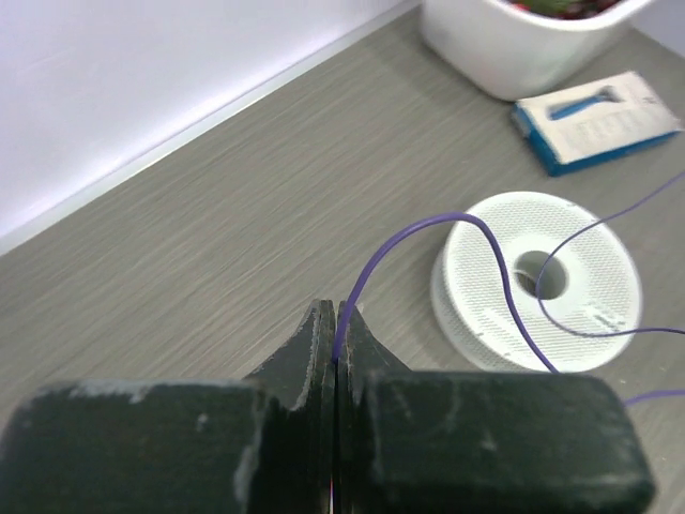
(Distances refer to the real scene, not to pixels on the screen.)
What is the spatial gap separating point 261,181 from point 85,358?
28.5 centimetres

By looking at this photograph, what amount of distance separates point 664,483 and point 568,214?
0.28m

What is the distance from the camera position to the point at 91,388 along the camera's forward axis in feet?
0.11

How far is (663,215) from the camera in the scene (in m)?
0.54

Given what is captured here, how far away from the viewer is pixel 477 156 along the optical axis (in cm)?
56.8

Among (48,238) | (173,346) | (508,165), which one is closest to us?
(173,346)

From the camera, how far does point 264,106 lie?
59.6 cm

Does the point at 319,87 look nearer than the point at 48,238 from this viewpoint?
No

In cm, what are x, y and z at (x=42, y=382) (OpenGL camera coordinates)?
(-31.3, -12.9, -43.2)

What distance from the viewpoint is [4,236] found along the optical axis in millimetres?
506

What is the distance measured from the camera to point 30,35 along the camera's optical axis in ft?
1.28

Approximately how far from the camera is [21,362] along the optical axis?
1.444ft

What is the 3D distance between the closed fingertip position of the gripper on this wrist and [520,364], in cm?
30.2

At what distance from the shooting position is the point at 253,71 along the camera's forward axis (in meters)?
0.60

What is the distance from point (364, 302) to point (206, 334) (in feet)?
0.58

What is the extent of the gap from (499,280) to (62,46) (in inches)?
19.52

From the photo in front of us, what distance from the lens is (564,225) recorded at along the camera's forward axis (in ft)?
1.48

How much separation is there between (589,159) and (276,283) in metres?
0.43

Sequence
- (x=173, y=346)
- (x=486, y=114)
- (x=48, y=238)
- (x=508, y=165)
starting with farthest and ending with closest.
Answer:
(x=486, y=114) → (x=508, y=165) → (x=48, y=238) → (x=173, y=346)

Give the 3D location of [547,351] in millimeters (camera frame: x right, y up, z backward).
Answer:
(192, -87, -392)

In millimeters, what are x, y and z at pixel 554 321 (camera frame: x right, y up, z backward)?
(205, -61, -406)

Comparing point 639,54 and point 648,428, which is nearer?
point 648,428

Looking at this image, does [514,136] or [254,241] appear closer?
[254,241]

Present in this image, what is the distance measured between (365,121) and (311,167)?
10.8 cm

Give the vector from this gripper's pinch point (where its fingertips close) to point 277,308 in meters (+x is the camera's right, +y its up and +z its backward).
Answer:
(-0.070, -0.038, -0.323)

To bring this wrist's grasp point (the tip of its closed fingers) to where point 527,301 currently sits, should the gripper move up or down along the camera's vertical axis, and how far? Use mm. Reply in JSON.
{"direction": "down", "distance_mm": 23}

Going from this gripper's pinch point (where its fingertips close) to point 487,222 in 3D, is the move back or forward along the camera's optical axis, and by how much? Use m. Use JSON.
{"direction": "forward", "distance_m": 0.300}
